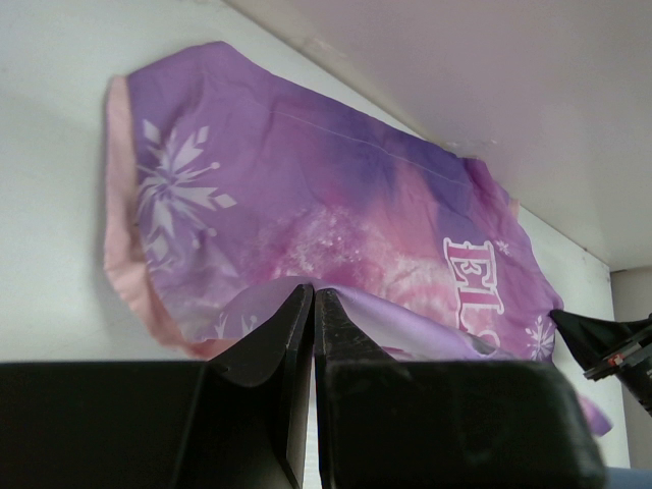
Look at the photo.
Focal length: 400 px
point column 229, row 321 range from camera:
297 mm
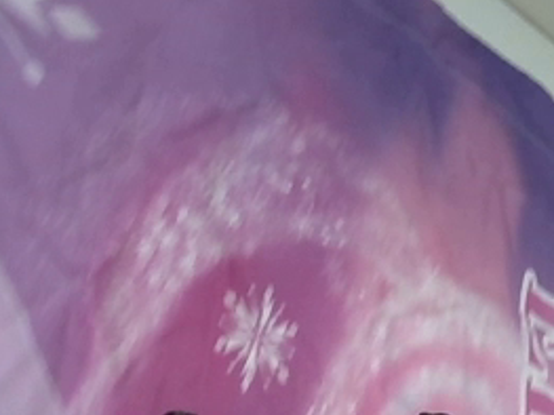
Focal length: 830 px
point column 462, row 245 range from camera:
439 mm
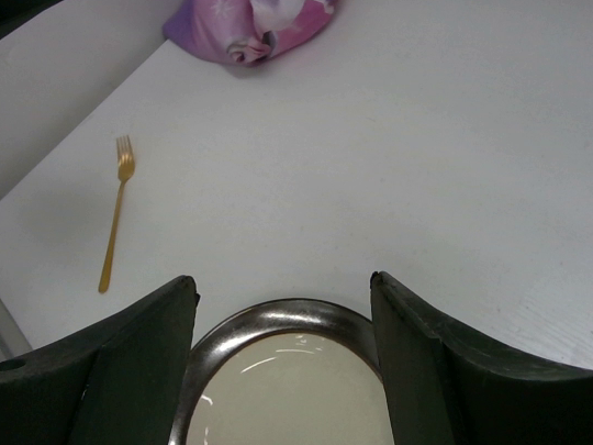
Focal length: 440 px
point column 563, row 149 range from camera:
378 mm
